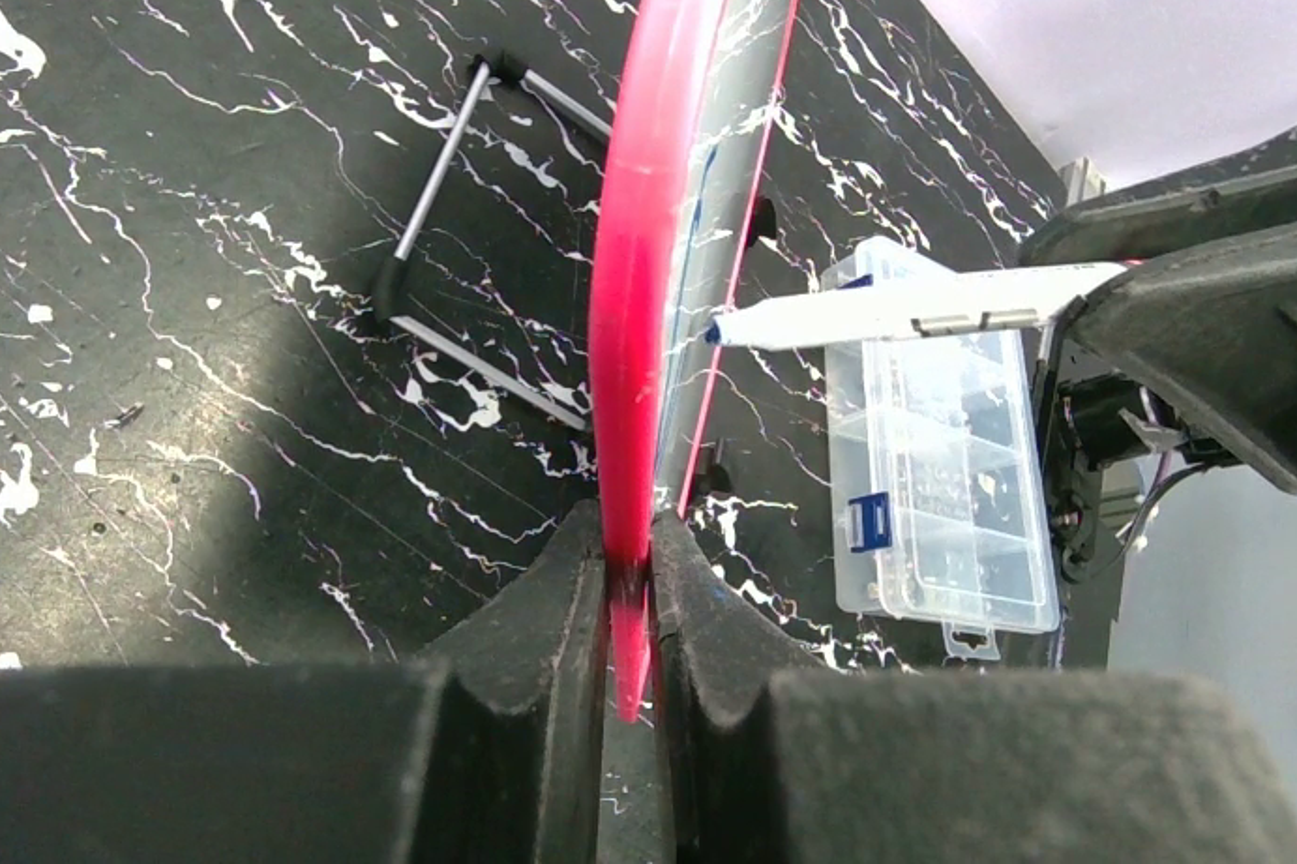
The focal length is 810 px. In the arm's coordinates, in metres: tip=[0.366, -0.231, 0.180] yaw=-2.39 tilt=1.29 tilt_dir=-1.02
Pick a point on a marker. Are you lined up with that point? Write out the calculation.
Marker: pixel (988, 300)
Where the gripper would land if it went straight down: (359, 609)
Offset right in the image ≈ 0.029 m
Offset up in the image ≈ 0.029 m
Image right, in the arm's axes = (cos(yaw), sin(yaw)) = (cos(-2.39), sin(-2.39)) = (-0.731, -0.683)
Image up, in the arm's axes = (-sin(yaw), cos(yaw)) = (0.683, -0.731)
Move = offset right × image right + offset up × image up = 0.029 × (-0.731, -0.683) + 0.029 × (0.683, -0.731) = (-0.001, -0.041) m
New position = tip + move = (0.366, -0.231) + (-0.001, -0.041) = (0.365, -0.272) m
Length of the move = √((-0.001)² + (-0.041)²) = 0.041 m
Lined up (within 0.02 m)? 0.041 ≥ 0.02, so no
